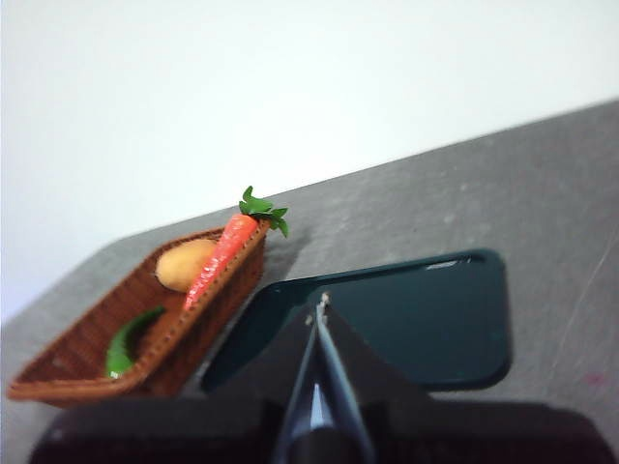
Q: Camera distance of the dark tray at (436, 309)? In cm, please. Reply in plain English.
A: The distance from the camera to the dark tray at (436, 309) is 36.1 centimeters.
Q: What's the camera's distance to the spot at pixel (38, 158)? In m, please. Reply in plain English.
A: The z-distance from the camera to the spot at pixel (38, 158) is 0.939 meters.
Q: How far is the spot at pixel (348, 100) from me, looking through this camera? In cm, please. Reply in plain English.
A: The spot at pixel (348, 100) has a depth from the camera of 71.4 centimeters.
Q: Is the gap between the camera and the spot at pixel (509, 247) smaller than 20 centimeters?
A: Nope.
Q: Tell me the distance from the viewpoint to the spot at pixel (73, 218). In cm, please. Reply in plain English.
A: From the viewpoint of this photo, the spot at pixel (73, 218) is 100.9 centimeters away.
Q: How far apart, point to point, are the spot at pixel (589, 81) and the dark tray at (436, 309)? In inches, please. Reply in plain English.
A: The distance of the spot at pixel (589, 81) from the dark tray at (436, 309) is about 18.3 inches.
